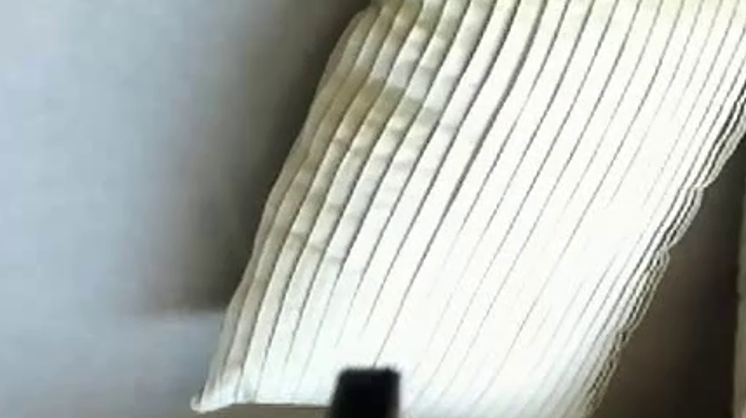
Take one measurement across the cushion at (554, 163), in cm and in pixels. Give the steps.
Real size ≈ 25.0 cm
Opposite edges: (329, 62), (685, 222)
Size in the image = √((685 − 329)² + (222 − 62)²) = 390 px
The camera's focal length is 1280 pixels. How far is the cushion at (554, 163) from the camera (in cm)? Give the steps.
Distance from the camera = focal length × real size / size in the image = 1280 × 25.0 / 390 = 82.1 cm
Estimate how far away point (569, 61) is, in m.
0.751
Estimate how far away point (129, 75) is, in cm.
79.8
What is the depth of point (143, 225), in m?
0.834
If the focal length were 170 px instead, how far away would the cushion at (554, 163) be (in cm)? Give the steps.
Distance from the camera = focal length × real size / size in the image = 170 × 25.0 / 390 = 10.9 cm
